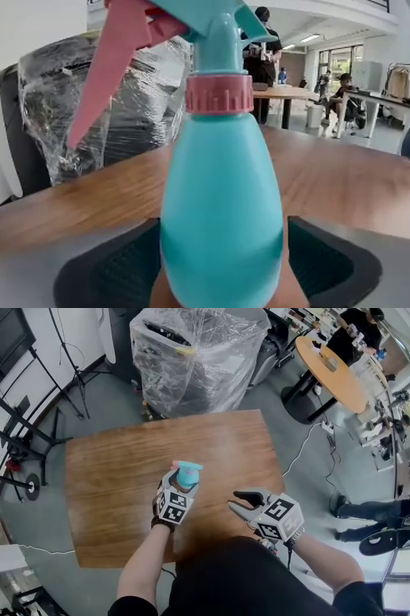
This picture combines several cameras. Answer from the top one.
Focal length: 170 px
The width across the pink collar at pixel (219, 94) works out to 0.6 inches.
The length of the pink collar at pixel (219, 94) is about 1.1 inches.
From the viewpoint of this photo, the pink collar at pixel (219, 94) is 2.6 inches away.
